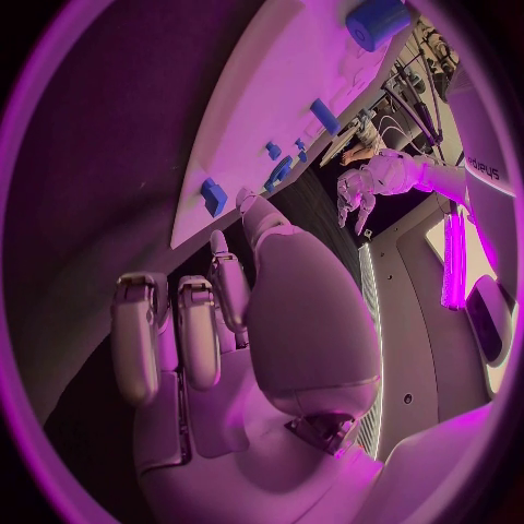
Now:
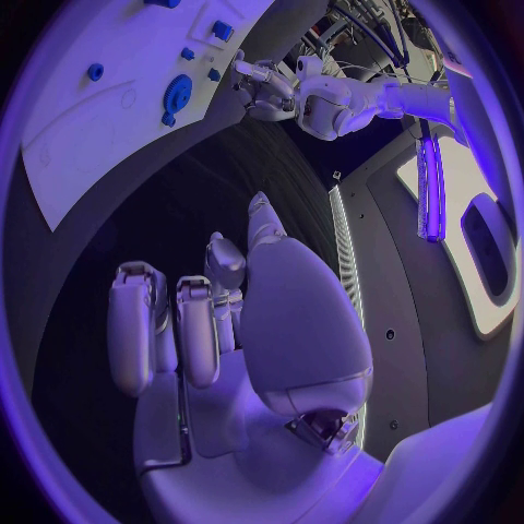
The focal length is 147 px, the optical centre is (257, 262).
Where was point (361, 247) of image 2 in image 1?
[387, 308]
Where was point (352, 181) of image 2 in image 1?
[382, 241]
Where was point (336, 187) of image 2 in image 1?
[366, 244]
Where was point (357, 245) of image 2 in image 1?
[383, 306]
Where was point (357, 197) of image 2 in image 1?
[386, 257]
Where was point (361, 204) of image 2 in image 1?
[390, 265]
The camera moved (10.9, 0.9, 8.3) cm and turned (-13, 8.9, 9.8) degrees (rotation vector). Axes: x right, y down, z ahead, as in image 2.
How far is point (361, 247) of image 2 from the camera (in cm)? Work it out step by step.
In image 1: (387, 308)
Lens distortion: too large to triangulate
Depth by eye ≈ 149.8 cm
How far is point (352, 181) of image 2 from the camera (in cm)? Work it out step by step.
In image 1: (382, 241)
Lens distortion: too large to triangulate
Depth by eye ≈ 218.5 cm
